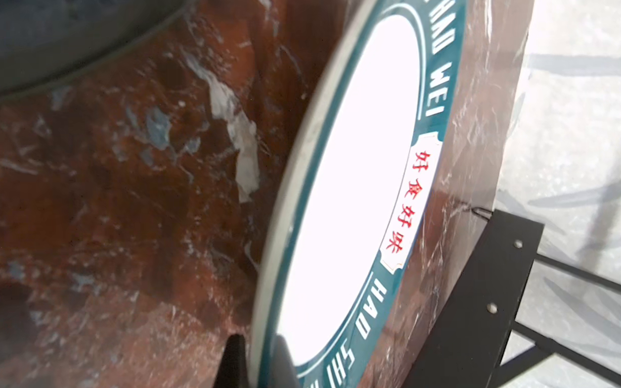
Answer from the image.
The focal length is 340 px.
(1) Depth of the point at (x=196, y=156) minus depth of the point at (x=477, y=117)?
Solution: -267 mm
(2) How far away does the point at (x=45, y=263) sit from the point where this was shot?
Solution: 76 mm
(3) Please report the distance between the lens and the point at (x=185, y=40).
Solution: 86 mm
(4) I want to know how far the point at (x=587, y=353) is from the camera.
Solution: 678 mm
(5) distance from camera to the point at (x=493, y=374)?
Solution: 315 mm
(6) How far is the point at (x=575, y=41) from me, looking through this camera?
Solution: 463 mm
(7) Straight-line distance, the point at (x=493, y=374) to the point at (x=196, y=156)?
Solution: 315 mm
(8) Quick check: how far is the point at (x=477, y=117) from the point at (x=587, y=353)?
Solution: 534 mm
